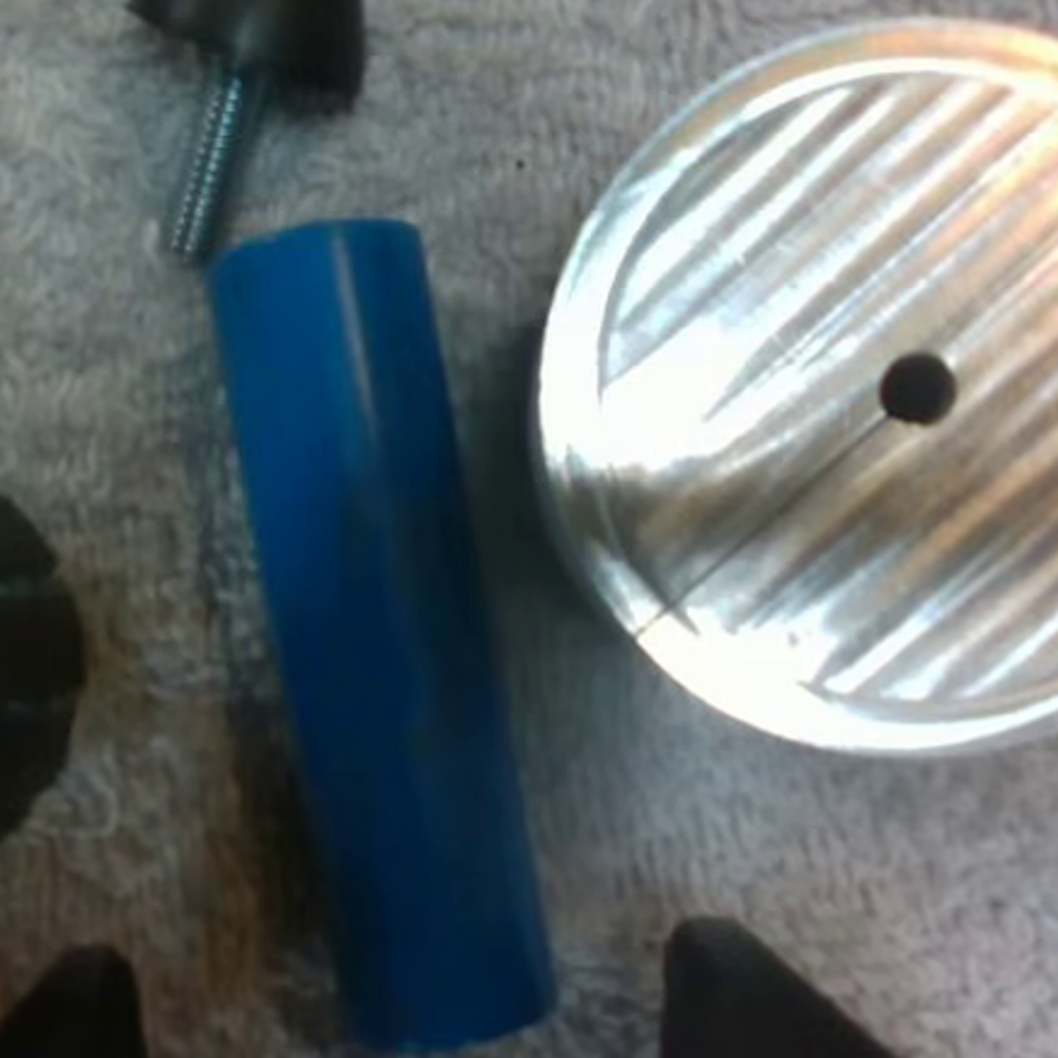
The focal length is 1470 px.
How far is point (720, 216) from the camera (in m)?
0.100
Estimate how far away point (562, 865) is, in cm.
12.9
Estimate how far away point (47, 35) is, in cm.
13.0
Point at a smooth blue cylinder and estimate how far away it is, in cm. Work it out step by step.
Position in the image: (323, 306)
Edge pixels: (308, 229), (456, 1046)
Size in the image = √((456 - 308)² + (1046 - 229)²) = 830 px
Real size ≈ 6.4 cm
Depth = focal length × real size / size in the image = 1470 × 6.4 / 830 = 11.3 cm
